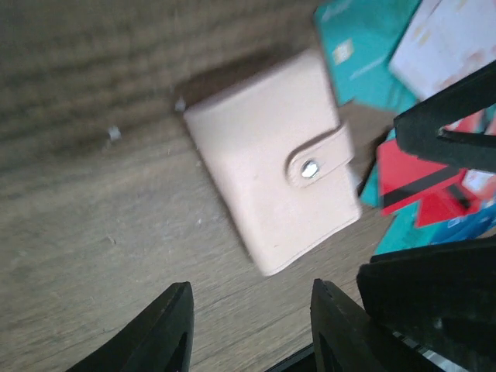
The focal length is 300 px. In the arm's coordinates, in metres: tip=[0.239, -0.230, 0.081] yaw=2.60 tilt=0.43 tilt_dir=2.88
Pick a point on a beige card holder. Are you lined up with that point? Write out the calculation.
Beige card holder: pixel (273, 141)
Going straight down, the gripper lands at: (192, 211)
Offset right in the picture ≈ 0.039 m
Offset up in the picture ≈ 0.038 m
Picture right, in the arm's axes = (cos(yaw), sin(yaw)) = (cos(2.60), sin(2.60)) = (-0.857, 0.516)
Picture up, in the arm's axes = (-sin(yaw), cos(yaw)) = (-0.516, -0.857)
Move = offset right · picture right + offset up · picture up = 0.039 · (-0.857, 0.516) + 0.038 · (-0.516, -0.857) = (-0.053, -0.012) m
New position = tip + move = (0.239, -0.230) + (-0.053, -0.012) = (0.186, -0.242) m
Distance to move = √((-0.053)² + (-0.012)²) = 0.054 m
Lined up (within 0.02 m)? 0.054 ≥ 0.02, so no
